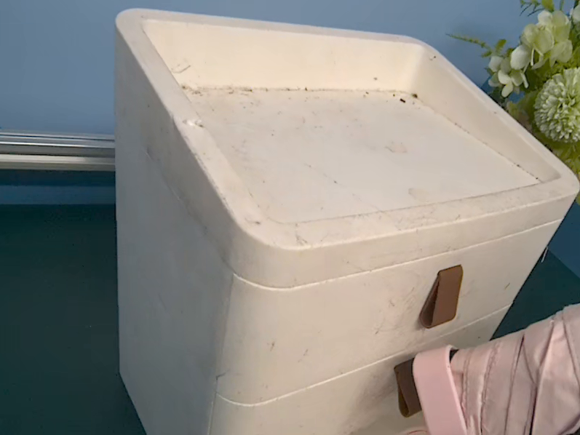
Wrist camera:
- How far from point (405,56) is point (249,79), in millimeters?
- 139 mm.
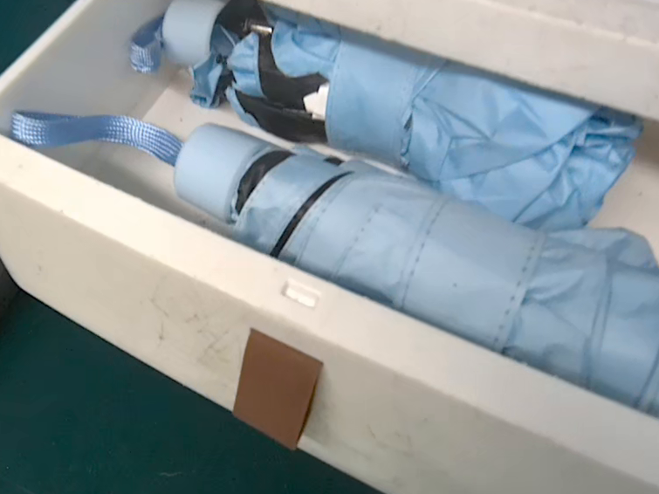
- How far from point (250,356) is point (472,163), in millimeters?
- 103 mm.
